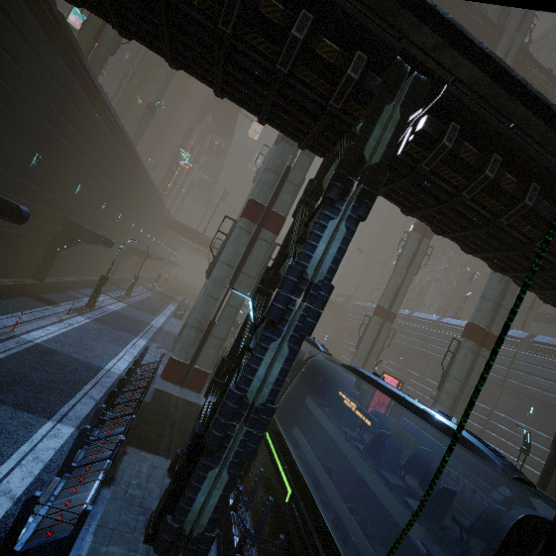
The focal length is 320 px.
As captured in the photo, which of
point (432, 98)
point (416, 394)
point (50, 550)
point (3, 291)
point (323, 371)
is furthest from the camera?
point (416, 394)

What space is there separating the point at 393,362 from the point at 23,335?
4263 cm

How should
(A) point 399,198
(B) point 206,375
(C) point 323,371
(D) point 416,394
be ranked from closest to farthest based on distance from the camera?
(A) point 399,198 → (C) point 323,371 → (B) point 206,375 → (D) point 416,394

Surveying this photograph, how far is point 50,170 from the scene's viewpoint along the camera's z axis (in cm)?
1943

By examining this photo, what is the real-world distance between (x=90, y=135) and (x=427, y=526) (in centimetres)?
2607

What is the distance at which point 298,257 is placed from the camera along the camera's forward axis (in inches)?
280

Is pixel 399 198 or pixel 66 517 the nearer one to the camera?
pixel 66 517

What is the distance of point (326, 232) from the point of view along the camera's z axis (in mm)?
7132

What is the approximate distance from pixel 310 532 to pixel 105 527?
4335mm

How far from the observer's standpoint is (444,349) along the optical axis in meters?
37.1

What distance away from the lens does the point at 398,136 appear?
24.7 ft

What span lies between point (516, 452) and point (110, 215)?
42457 mm

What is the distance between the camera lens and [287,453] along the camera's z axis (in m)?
9.28

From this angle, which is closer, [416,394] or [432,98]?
[432,98]

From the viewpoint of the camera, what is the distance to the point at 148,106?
41.2 m

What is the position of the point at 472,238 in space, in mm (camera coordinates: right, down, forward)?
(5860, -1184, 9566)

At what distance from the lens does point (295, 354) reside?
7.05m

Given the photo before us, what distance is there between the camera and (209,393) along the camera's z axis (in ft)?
29.6

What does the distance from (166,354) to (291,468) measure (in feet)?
44.7

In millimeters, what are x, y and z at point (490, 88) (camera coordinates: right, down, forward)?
(4710, -4191, 7162)

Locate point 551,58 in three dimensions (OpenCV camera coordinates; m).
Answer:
(56.46, -45.09, 66.70)

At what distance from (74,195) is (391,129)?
24.0 metres
